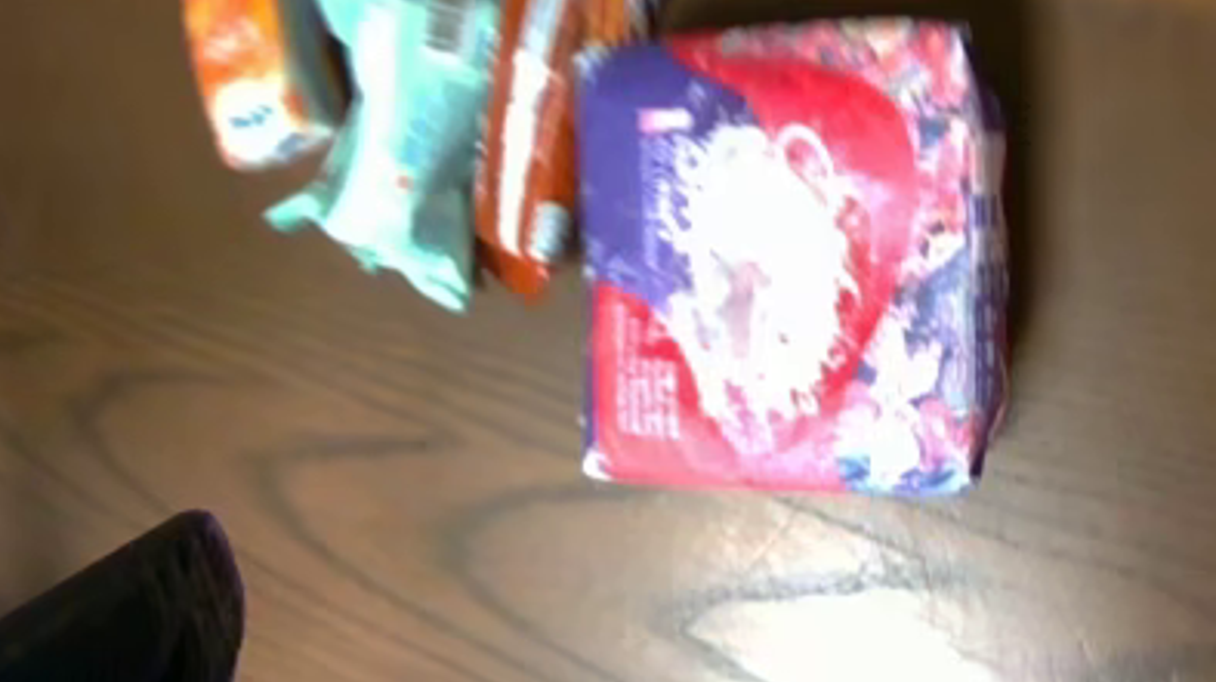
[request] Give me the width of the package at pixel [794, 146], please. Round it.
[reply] Approximately 12 cm
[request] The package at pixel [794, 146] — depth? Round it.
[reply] Approximately 27 cm
